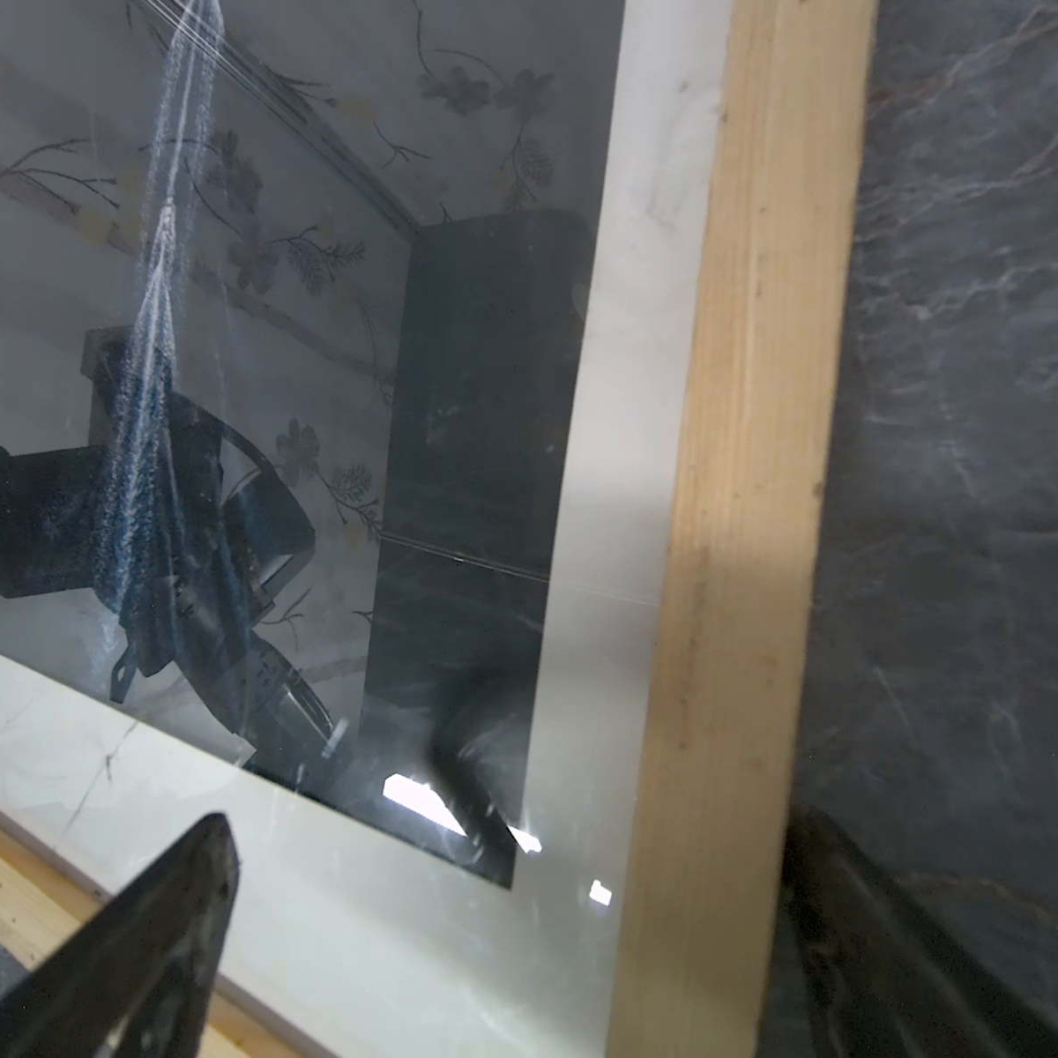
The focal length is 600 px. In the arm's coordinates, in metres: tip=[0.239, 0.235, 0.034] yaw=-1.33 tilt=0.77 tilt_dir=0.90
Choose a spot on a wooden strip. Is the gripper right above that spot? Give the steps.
Wooden strip: at (793, 122)
Spot straight below the gripper: (559, 802)
Gap right in the picture ≈ 0.046 m
Gap up in the picture ≈ 0.105 m
Picture right, in the arm's axes = (cos(yaw), sin(yaw)) = (cos(-1.33), sin(-1.33)) = (0.238, -0.971)
Picture up, in the arm's axes = (-sin(yaw), cos(yaw)) = (0.971, 0.238)
Move = gap right × picture right + gap up × picture up = 0.046 × (0.238, -0.971) + 0.105 × (0.971, 0.238) = (0.113, -0.020) m
Goal = tip + move = (0.239, 0.235) + (0.113, -0.020) = (0.352, 0.215) m
Distance to move = √(0.113² + (-0.020)²) = 0.115 m
Lined up (within 0.02 m)? 0.115 ≥ 0.02, so no
